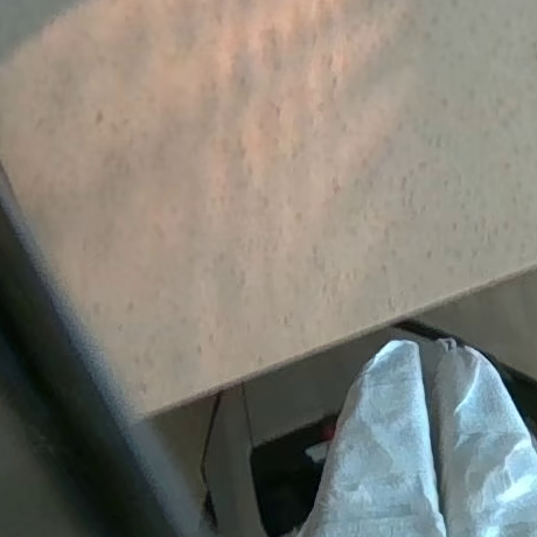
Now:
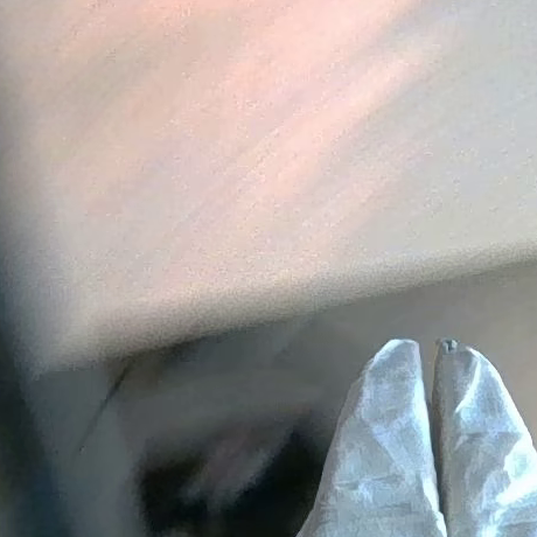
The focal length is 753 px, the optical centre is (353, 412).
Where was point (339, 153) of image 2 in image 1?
[338, 207]
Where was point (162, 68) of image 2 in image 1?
[165, 159]
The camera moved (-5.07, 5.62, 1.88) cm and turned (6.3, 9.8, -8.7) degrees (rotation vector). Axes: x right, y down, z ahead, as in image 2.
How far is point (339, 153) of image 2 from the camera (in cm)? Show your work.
In image 1: (338, 207)
Lens distortion: small
With the camera's turn undone = (338, 207) rotated by (-6.3, -9.8, 8.7) degrees = (235, 282)
Shift in y = 282 − 153 = 129 px
Pixels from centre = 282 − 412 = -130 px
Depth = (focal length × move down − pixels from centre × move ahead) / shift = (753 × 5.62 − (-130) × 1.88) / 129 = (4231.86 − (-244.4)) / 129 = 4476.26 / 129 = 34.7 cm
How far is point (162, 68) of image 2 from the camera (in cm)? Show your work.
In image 1: (165, 159)
Lens distortion: small
With the camera's turn undone = (165, 159) rotated by (-6.3, -9.8, 8.7) degrees = (66, 201)
Shift in y = 201 − 68 = 133 px
Pixels from centre = 201 − 412 = -211 px
Depth = (focal length × move down − pixels from centre × move ahead) / shift = (753 × 5.62 − (-211) × 1.88) / 133 = (4231.86 − (-396.68)) / 133 = 4628.54 / 133 = 34.8 cm
